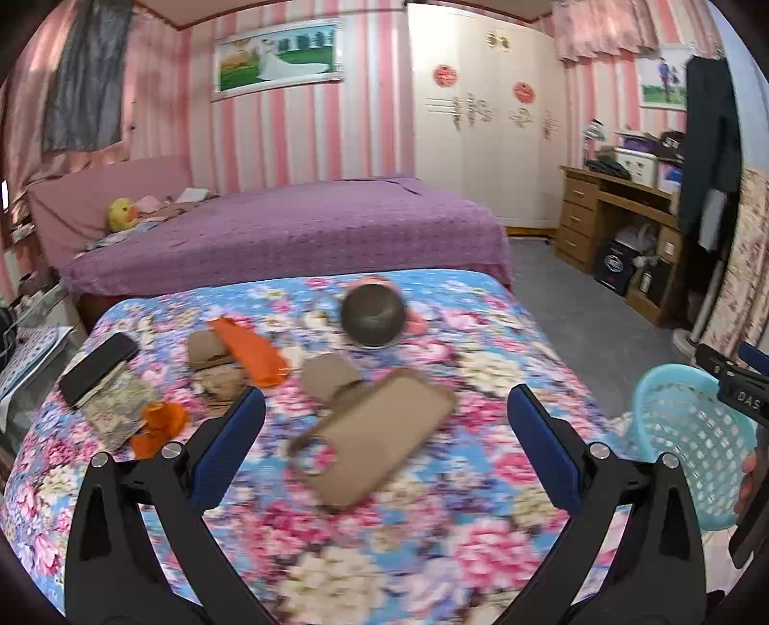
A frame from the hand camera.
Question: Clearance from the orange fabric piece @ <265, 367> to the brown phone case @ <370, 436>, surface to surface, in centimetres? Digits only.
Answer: 6.6

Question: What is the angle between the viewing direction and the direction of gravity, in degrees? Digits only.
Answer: 57

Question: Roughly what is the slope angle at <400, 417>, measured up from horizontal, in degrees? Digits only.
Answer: 2

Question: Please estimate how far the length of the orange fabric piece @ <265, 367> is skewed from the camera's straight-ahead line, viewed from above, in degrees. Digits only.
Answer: 48

